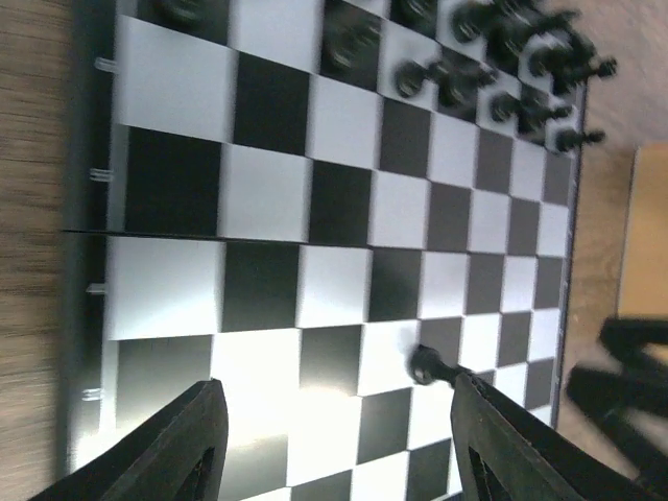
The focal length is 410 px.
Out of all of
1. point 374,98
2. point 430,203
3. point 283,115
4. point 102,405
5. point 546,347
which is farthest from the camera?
point 546,347

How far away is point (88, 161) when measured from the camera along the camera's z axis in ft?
0.384

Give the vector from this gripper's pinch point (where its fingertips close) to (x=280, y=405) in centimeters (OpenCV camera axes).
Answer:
(-2.3, 2.3, 6.1)

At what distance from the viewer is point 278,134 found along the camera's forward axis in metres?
0.148

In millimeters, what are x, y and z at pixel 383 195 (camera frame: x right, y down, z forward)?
(19, -25, 176)

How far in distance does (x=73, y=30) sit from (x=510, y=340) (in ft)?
0.789

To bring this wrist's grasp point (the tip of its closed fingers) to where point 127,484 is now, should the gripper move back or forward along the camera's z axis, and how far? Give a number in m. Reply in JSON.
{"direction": "back", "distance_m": 0.041}

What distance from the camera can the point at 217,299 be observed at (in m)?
0.140

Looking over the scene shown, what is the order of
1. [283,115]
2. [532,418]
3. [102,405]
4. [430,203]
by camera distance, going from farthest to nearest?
[430,203]
[283,115]
[102,405]
[532,418]

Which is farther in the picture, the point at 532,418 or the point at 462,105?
the point at 462,105

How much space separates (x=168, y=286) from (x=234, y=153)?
49mm

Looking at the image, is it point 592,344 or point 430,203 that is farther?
point 592,344

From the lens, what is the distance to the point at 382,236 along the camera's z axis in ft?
0.582

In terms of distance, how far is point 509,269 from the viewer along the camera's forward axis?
230mm

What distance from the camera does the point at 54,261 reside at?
0.127 metres

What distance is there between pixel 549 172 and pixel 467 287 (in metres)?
0.097

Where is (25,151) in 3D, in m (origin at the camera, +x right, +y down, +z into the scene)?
(-0.094, -0.031, 0.121)

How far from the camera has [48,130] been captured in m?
0.124

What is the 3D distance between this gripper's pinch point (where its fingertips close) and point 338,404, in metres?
0.081

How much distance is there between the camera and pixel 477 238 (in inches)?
8.35

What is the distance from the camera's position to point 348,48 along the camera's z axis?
156mm

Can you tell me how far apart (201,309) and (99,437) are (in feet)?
0.158

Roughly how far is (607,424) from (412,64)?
156 mm

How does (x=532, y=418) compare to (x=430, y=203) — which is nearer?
(x=532, y=418)

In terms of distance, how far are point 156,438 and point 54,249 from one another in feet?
0.301

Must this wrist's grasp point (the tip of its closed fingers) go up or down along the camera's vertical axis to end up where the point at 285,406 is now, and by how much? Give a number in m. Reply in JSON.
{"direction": "down", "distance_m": 0.024}

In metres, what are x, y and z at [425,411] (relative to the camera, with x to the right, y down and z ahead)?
(0.043, 0.077, 0.199)
